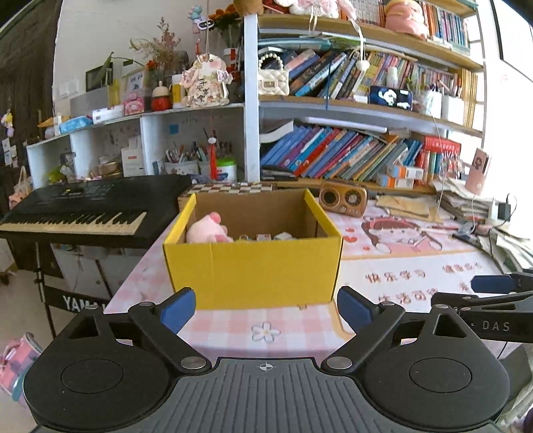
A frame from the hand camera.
Query: Using a camera frame where z increases straight out from the lens, is the z value of the pink plush paw smaller than that of the brown retro radio?
Result: Yes
Query: If this photo is mirrored horizontally, which side of the brown retro radio will the pink plush paw be on, right or left?
Result: Right
Query: From the camera's viewpoint, on which side of the pink plush paw is the brown retro radio not located: right or left?
Result: Left
Query: Subtracting the camera distance of the brown retro radio from that of the pink plush paw, is the result positive or negative?
Result: Negative
